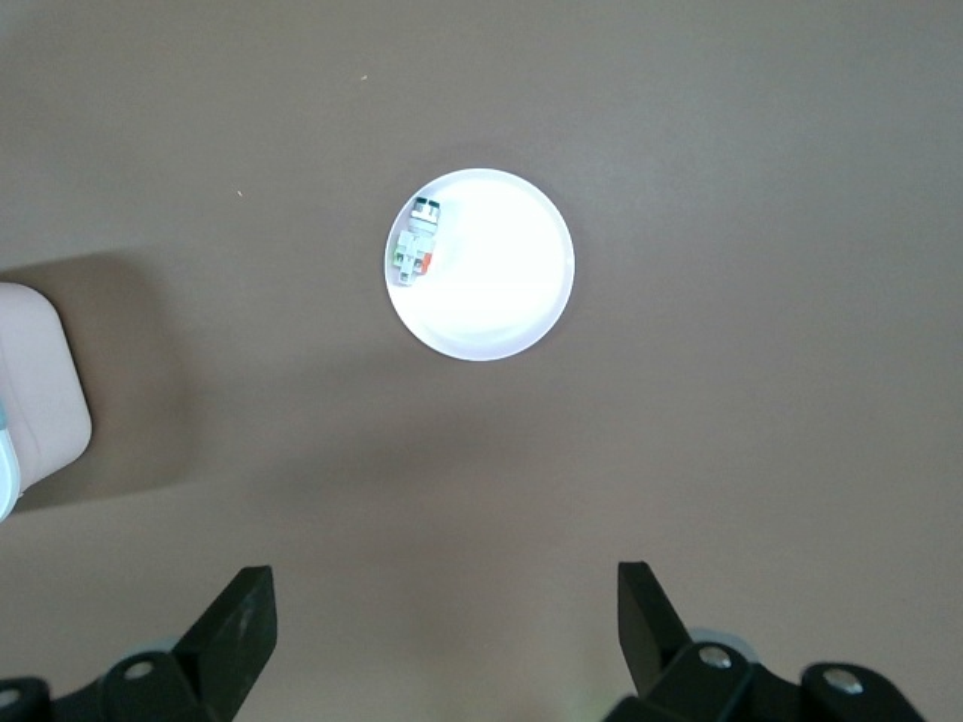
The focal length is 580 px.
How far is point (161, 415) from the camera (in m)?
0.62
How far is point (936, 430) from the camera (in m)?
0.59
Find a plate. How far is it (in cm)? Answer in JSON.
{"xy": [492, 292], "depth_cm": 58.4}
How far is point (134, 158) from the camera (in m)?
0.58
